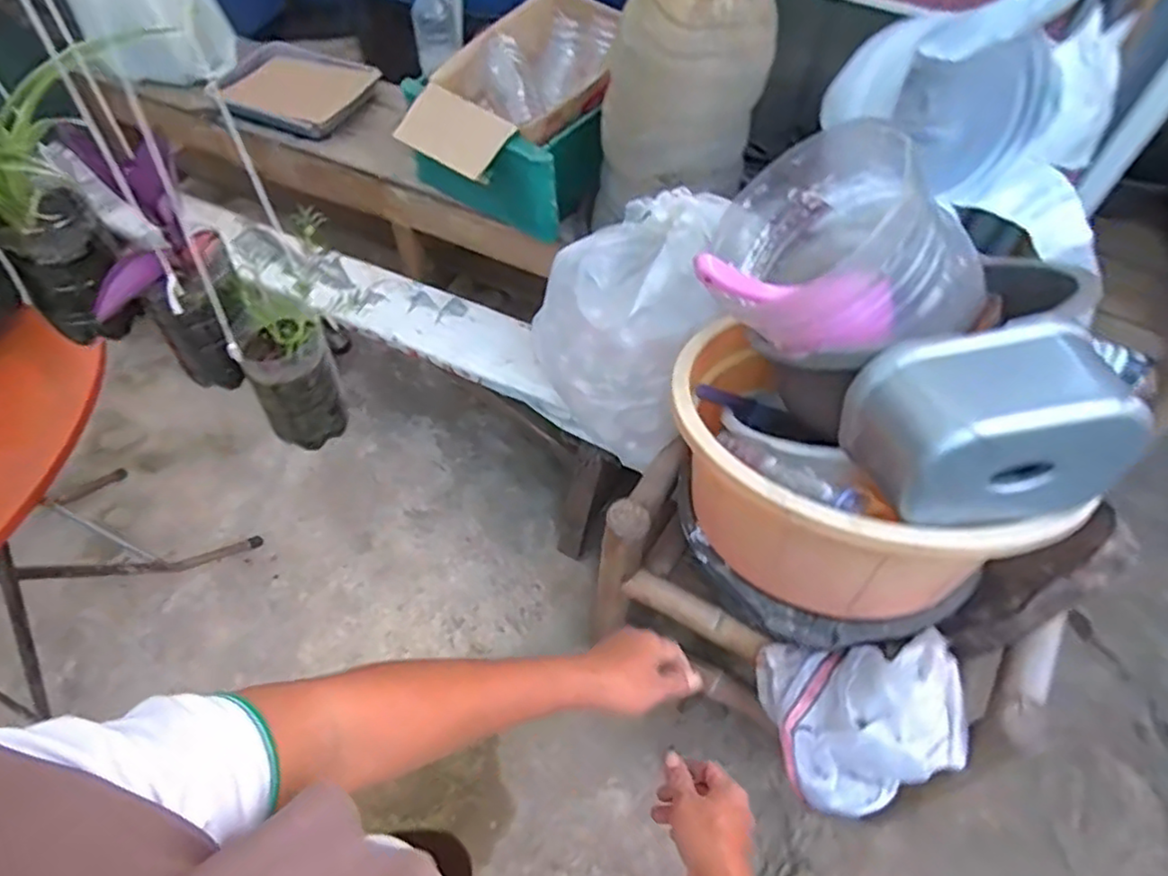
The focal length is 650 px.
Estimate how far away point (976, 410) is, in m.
0.62
